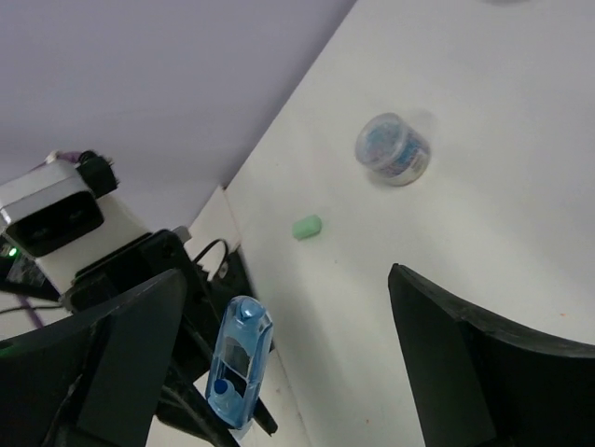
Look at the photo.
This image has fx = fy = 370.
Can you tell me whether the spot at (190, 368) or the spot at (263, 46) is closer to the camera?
spot at (190, 368)
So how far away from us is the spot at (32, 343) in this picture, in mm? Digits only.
75
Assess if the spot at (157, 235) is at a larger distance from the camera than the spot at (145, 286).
Yes.
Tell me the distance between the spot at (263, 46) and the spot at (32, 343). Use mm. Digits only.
630
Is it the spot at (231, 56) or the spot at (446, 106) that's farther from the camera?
spot at (231, 56)
